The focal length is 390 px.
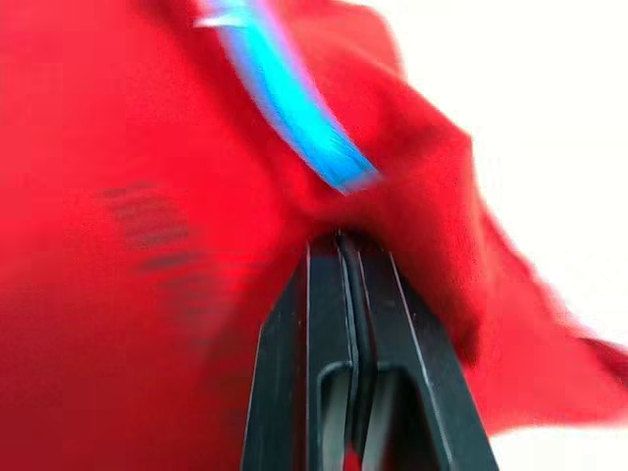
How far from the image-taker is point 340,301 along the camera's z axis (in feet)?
0.212

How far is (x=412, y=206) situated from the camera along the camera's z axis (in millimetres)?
72

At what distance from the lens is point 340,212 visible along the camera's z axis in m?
0.085

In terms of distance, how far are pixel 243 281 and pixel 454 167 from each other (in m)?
0.052

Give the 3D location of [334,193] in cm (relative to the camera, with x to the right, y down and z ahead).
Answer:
(0.5, -0.9, 9.4)

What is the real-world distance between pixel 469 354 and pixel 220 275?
0.056 metres

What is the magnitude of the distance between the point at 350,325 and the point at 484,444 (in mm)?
24

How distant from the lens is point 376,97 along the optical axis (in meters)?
0.103

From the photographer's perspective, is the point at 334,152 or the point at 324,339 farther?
the point at 334,152

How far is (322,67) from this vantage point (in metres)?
0.106

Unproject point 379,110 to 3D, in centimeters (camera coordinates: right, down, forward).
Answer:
(1.7, -3.2, 10.2)

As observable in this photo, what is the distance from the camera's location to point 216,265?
9.1 centimetres

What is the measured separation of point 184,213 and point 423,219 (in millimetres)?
58

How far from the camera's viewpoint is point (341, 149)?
9.5 centimetres

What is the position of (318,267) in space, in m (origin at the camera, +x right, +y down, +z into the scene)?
(0.001, 0.006, 0.070)

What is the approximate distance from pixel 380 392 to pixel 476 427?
0.014 m

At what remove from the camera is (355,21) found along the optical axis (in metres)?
0.130

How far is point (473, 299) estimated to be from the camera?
0.225 ft

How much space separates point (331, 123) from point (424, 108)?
25 millimetres

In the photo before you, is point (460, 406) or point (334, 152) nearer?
point (460, 406)
